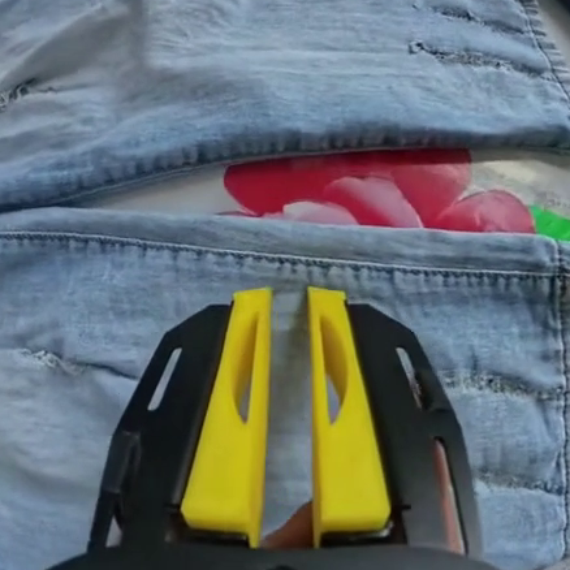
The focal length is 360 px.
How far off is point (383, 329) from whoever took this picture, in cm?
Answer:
Point (383, 329) sits about 10.0 centimetres away.
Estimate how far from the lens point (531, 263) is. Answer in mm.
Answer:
I'd say 160 millimetres.
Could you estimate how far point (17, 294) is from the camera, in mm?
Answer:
It's roughly 178 millimetres from the lens.
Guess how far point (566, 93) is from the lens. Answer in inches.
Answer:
7.7 inches from the camera.
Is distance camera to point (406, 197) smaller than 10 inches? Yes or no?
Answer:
Yes.
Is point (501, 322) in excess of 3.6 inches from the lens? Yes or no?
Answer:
Yes.
